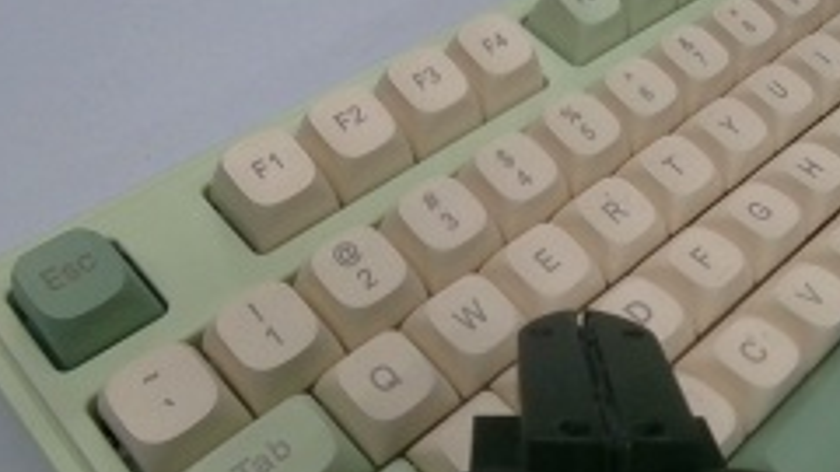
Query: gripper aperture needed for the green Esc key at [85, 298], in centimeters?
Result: 1.9 centimeters
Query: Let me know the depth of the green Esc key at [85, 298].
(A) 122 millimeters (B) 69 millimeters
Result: (A) 122 millimeters
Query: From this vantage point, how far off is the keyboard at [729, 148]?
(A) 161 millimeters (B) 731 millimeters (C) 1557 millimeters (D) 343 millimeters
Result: (A) 161 millimeters
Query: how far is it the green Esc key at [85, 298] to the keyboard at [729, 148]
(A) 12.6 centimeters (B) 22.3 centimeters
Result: (A) 12.6 centimeters
